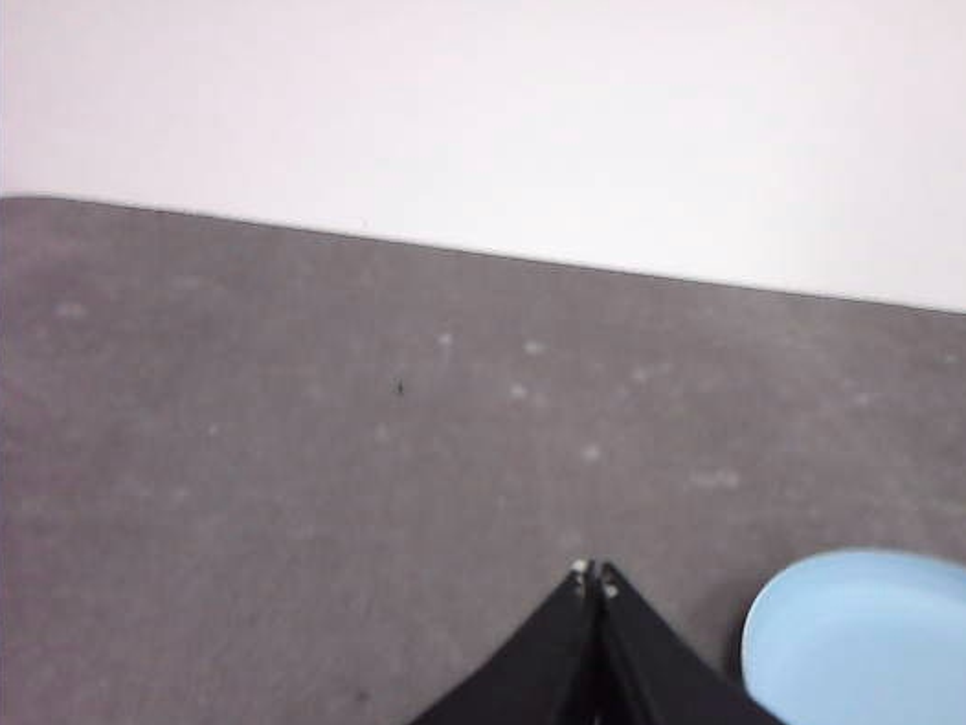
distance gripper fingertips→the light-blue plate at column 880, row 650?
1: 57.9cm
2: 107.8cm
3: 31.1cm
3
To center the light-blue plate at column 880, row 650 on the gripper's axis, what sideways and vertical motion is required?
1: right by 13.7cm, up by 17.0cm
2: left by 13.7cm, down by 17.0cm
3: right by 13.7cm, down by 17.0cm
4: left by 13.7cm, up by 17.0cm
3
